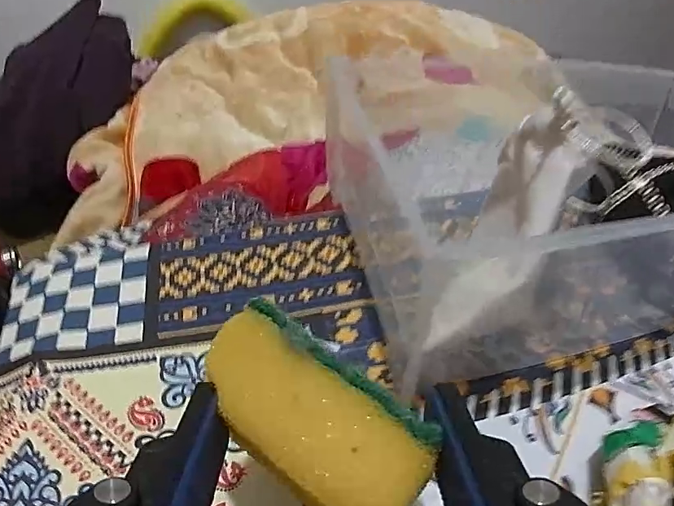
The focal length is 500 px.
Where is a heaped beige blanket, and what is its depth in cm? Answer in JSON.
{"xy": [239, 90], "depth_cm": 67.0}
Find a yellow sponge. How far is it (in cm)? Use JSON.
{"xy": [339, 440], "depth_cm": 9.9}
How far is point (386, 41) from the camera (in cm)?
71.1
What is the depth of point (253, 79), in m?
0.68
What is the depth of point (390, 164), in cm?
16.5
